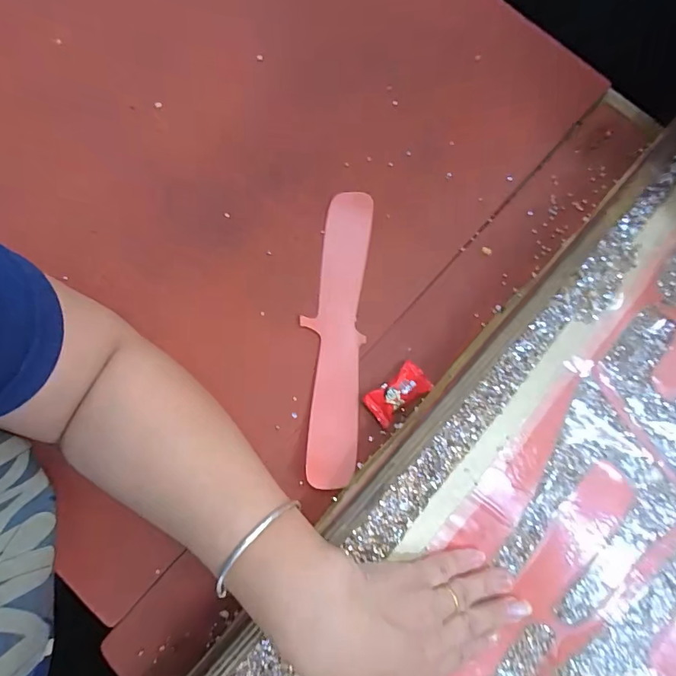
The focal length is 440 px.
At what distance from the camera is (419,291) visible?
354 mm

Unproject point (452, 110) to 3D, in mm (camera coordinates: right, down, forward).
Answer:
(101, -201, 388)

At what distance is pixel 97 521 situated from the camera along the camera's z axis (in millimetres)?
341

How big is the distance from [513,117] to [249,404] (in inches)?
12.73

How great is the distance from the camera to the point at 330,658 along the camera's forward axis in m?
0.22

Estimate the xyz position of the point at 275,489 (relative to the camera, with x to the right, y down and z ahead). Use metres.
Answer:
(-0.036, 0.088, 0.256)

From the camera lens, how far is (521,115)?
0.37 meters

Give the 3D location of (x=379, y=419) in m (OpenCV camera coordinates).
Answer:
(0.031, 0.060, 0.326)

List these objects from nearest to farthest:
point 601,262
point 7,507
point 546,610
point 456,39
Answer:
point 7,507, point 546,610, point 601,262, point 456,39

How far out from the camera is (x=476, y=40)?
0.40 m

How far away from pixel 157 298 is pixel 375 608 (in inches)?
10.72

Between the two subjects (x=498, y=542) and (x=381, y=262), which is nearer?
(x=498, y=542)

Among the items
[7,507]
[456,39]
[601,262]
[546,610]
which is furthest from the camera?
[456,39]

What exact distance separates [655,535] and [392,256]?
27.7 centimetres

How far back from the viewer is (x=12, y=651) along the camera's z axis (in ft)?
0.70

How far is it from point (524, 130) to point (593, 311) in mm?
165

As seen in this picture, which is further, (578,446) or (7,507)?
(578,446)

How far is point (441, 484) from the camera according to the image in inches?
12.07

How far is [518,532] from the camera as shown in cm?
31.1

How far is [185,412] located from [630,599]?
0.32 meters

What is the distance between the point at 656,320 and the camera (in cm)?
33.7

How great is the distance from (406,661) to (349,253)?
27.2 centimetres

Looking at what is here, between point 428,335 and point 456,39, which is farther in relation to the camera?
point 456,39
